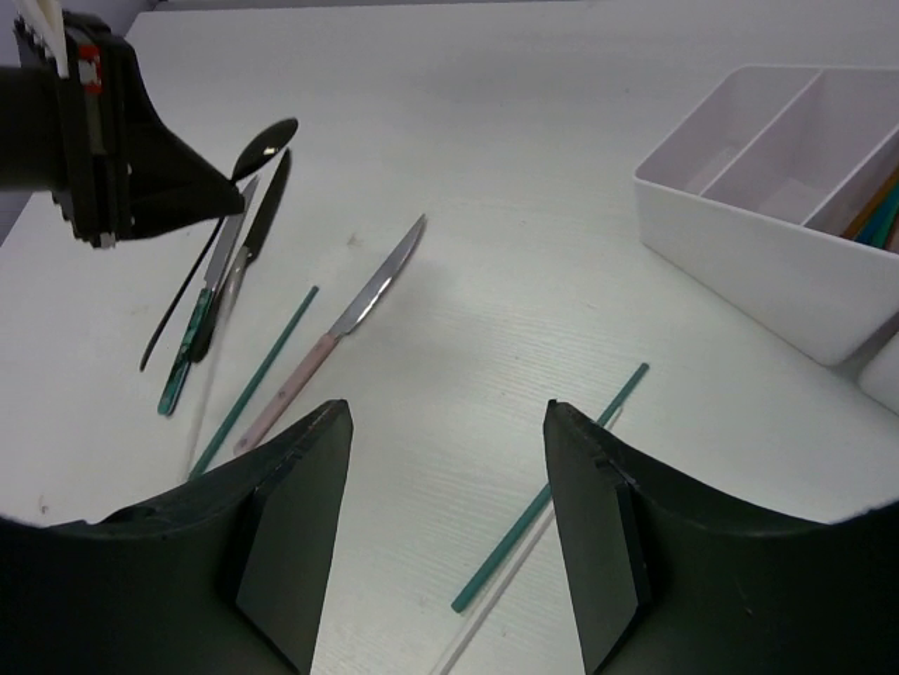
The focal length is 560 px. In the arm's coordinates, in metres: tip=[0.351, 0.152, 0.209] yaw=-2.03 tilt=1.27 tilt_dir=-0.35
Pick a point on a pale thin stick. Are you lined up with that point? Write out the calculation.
Pale thin stick: at (464, 639)
Spot straight below the gripper: (565, 497)
Gap right in the picture ≈ -0.064 m
Gap up in the picture ≈ -0.078 m
Picture right, in the arm's axes = (cos(yaw), sin(yaw)) = (cos(-2.03), sin(-2.03)) = (-0.443, -0.896)
Picture up, in the arm's axes = (-sin(yaw), cos(yaw)) = (0.896, -0.443)
Move = gap right × picture right + gap up × picture up = -0.064 × (-0.443, -0.896) + (-0.078) × (0.896, -0.443) = (-0.042, 0.092) m
New position = tip + move = (0.351, 0.152) + (-0.042, 0.092) = (0.309, 0.244) m
Distance to move = √((-0.042)² + 0.092²) = 0.101 m
Lined up (within 0.02 m)? 0.101 ≥ 0.02, so no
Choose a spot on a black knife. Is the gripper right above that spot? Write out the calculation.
Black knife: at (250, 249)
Spot straight below the gripper: (565, 497)
Gap right in the picture ≈ -0.258 m
Gap up in the picture ≈ 0.221 m
Picture right, in the arm's axes = (cos(yaw), sin(yaw)) = (cos(-2.03), sin(-2.03)) = (-0.443, -0.896)
Picture up, in the arm's axes = (-sin(yaw), cos(yaw)) = (0.896, -0.443)
Move = gap right × picture right + gap up × picture up = -0.258 × (-0.443, -0.896) + 0.221 × (0.896, -0.443) = (0.312, 0.133) m
New position = tip + move = (0.351, 0.152) + (0.312, 0.133) = (0.663, 0.285) m
Distance to move = √(0.312² + 0.133²) = 0.339 m
Lined up (within 0.02 m)? 0.339 ≥ 0.02, so no
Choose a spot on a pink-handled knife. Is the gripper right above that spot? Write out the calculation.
Pink-handled knife: at (398, 259)
Spot straight below the gripper: (565, 497)
Gap right in the picture ≈ -0.114 m
Gap up in the picture ≈ 0.183 m
Picture right, in the arm's axes = (cos(yaw), sin(yaw)) = (cos(-2.03), sin(-2.03)) = (-0.443, -0.896)
Picture up, in the arm's axes = (-sin(yaw), cos(yaw)) = (0.896, -0.443)
Move = gap right × picture right + gap up × picture up = -0.114 × (-0.443, -0.896) + 0.183 × (0.896, -0.443) = (0.214, 0.021) m
New position = tip + move = (0.351, 0.152) + (0.214, 0.021) = (0.565, 0.173) m
Distance to move = √(0.214² + 0.021²) = 0.215 m
Lined up (within 0.02 m)? 0.215 ≥ 0.02, so no
